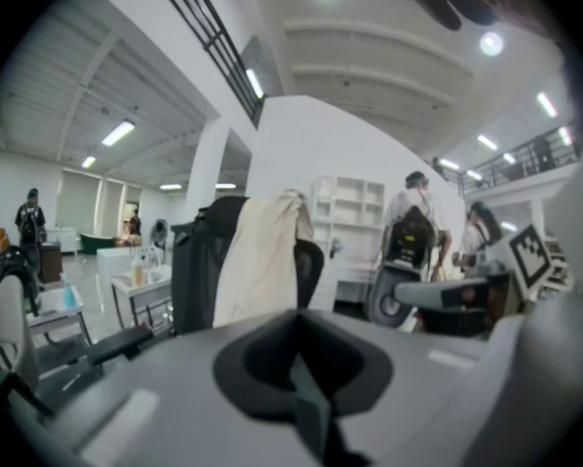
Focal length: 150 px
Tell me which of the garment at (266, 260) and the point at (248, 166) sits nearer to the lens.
the garment at (266, 260)
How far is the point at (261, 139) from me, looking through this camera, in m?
2.38 m
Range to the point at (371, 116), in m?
4.59 m
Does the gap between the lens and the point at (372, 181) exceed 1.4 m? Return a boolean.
true
